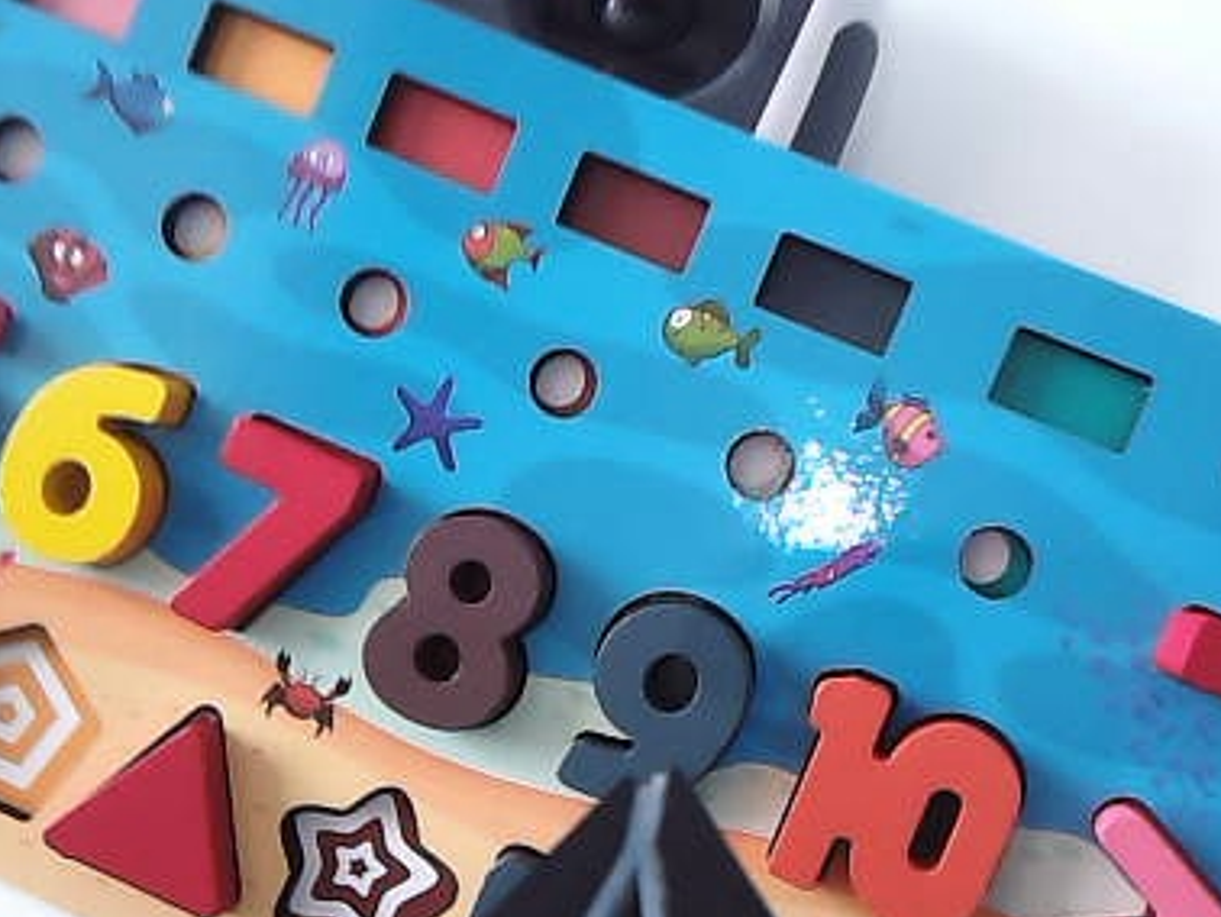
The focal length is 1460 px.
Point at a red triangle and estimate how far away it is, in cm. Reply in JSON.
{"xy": [153, 824], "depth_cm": 26.6}
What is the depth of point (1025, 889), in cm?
25.8
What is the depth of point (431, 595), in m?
0.26
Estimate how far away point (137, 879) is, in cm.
26.7
